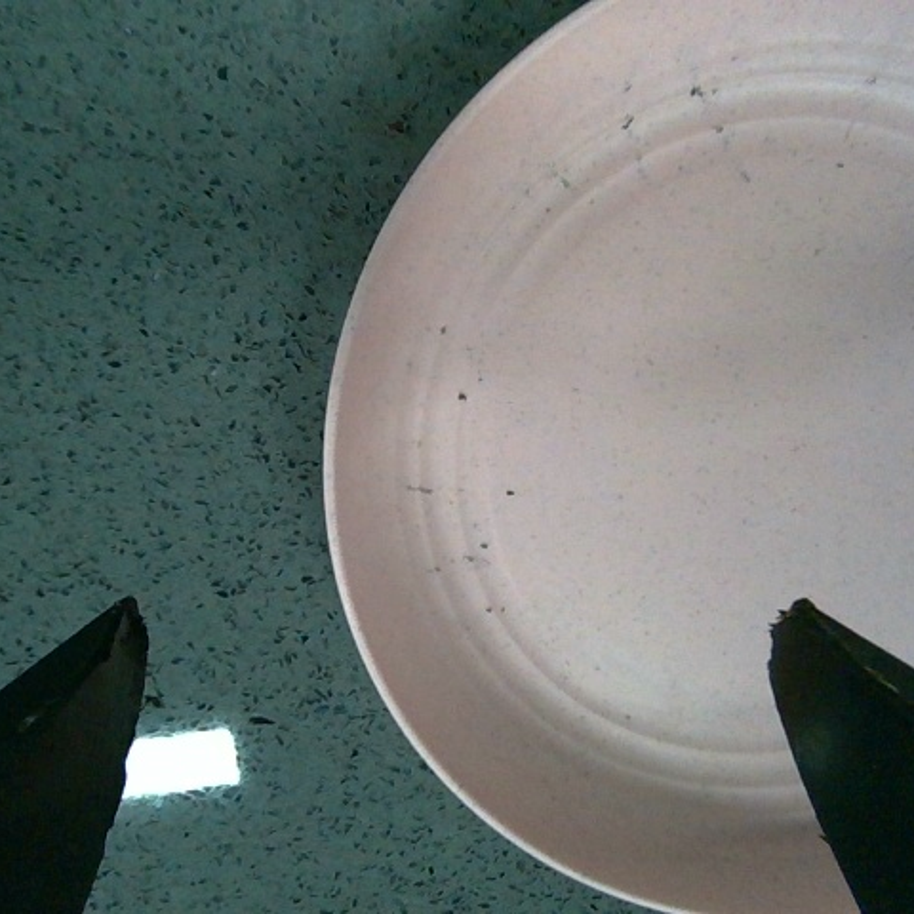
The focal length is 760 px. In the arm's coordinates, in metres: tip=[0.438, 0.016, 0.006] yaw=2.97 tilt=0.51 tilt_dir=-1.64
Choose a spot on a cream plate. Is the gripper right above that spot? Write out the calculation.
Cream plate: at (665, 376)
Spot straight below the gripper: (438, 548)
Offset right in the image ≈ 0.053 m
Offset up in the image ≈ 0.043 m
Image right, in the arm's axes = (cos(yaw), sin(yaw)) = (cos(2.97), sin(2.97)) = (-0.985, 0.171)
Image up, in the arm's axes = (-sin(yaw), cos(yaw)) = (-0.171, -0.985)
Move = offset right × image right + offset up × image up = 0.053 × (-0.985, 0.171) + 0.043 × (-0.171, -0.985) = (-0.060, -0.033) m
Target = tip + move = (0.438, 0.016) + (-0.060, -0.033) = (0.378, -0.017) m
Length of the move = √((-0.060)² + (-0.033)²) = 0.068 m
Lined up (within 0.02 m)? 0.068 ≥ 0.02, so no
